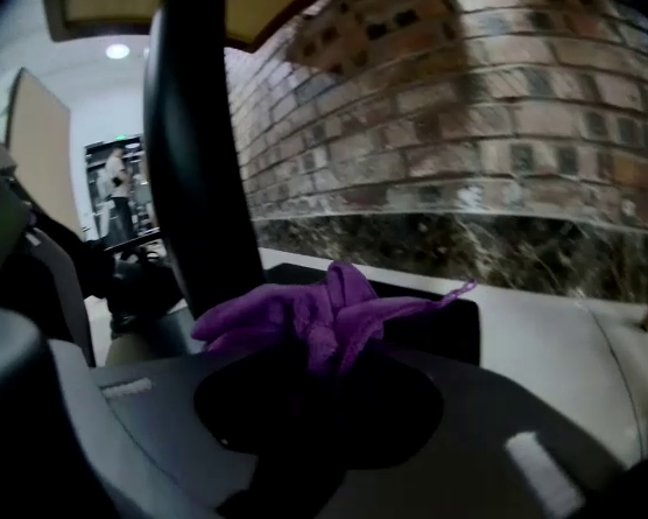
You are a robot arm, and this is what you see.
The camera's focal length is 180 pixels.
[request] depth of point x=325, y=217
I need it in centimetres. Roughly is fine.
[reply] Around 44 cm.
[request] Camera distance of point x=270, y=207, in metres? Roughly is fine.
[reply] Around 0.63 m.
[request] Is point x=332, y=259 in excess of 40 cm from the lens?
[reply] Yes.
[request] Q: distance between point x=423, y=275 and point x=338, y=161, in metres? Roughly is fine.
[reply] Around 0.31 m.
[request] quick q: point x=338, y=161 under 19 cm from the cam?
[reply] No.
